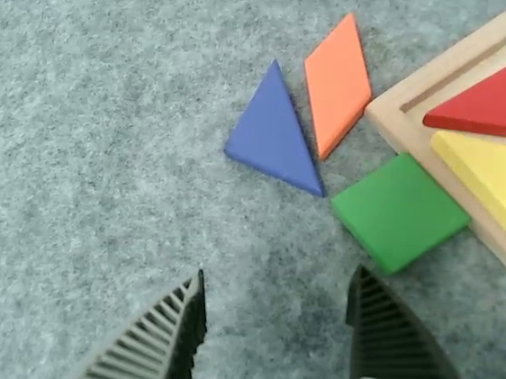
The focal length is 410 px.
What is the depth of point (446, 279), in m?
0.149
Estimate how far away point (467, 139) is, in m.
0.150
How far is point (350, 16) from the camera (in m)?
0.184
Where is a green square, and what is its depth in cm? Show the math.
Location: (398, 212)
Edge pixels: (357, 239), (439, 186)
Size in pixels = √((439 - 357)² + (239 - 186)²) = 98 px
Real size ≈ 3.6 cm
Distance = focal length × real size / size in pixels = 410 × 3.6 / 98 = 15.1 cm
